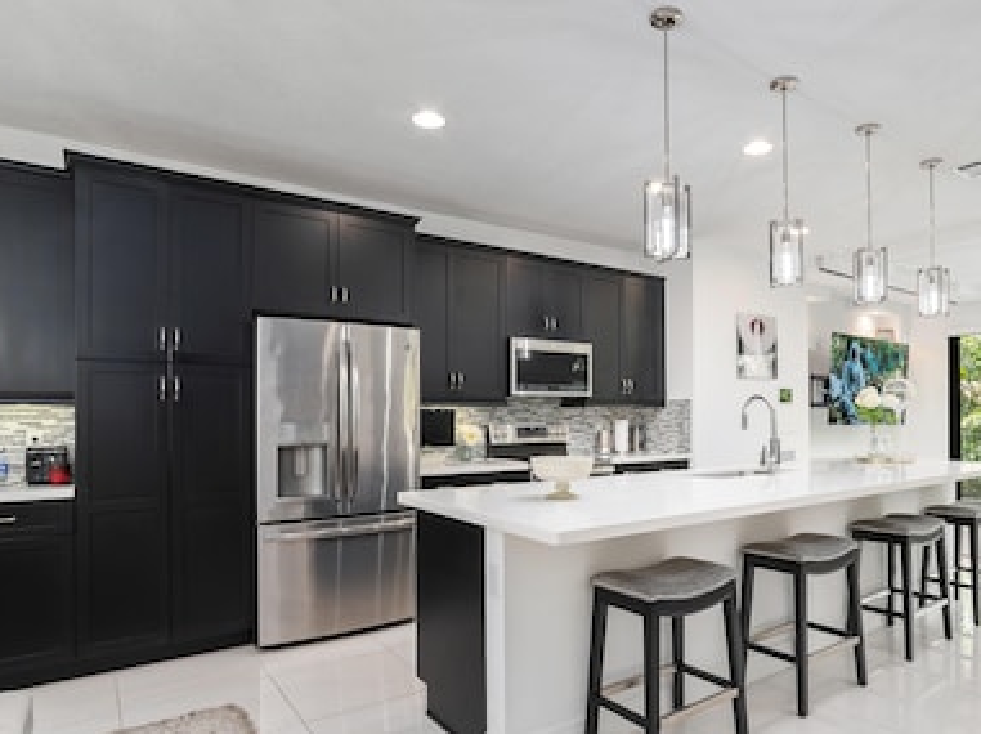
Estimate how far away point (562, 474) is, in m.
2.59
